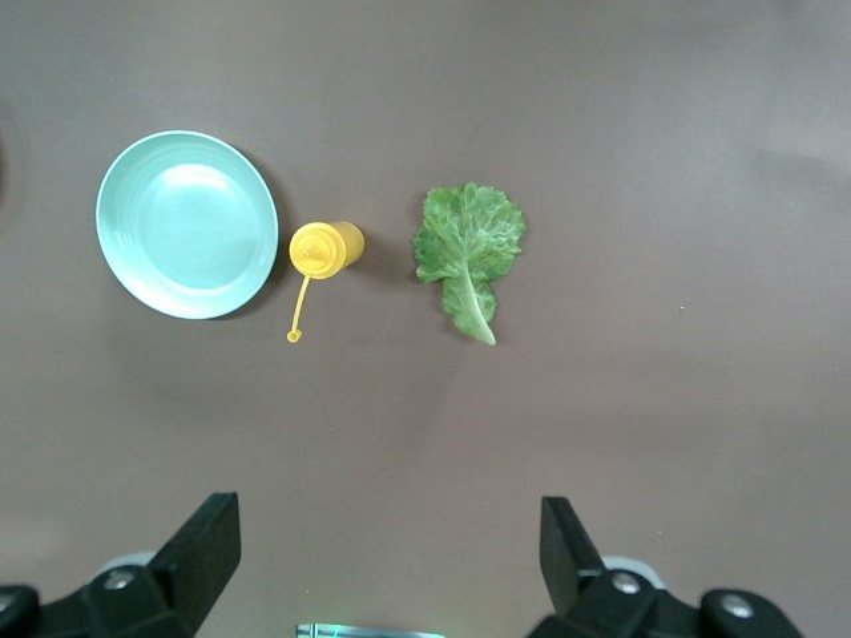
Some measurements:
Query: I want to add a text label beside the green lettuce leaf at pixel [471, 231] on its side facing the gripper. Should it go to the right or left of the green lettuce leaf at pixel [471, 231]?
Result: left
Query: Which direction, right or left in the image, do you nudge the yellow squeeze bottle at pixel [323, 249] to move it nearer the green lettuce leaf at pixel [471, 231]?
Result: right
